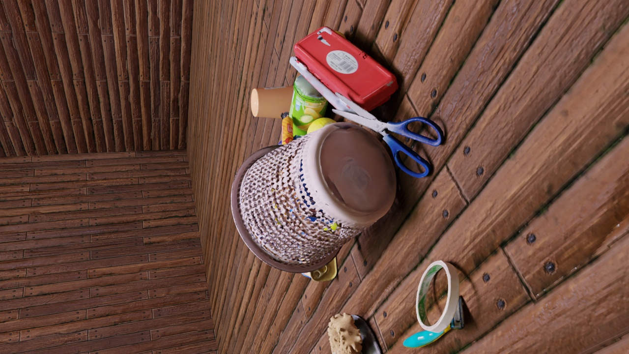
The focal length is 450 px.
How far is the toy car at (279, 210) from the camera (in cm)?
117.1
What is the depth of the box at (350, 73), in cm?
71.5
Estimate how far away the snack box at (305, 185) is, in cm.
83.5
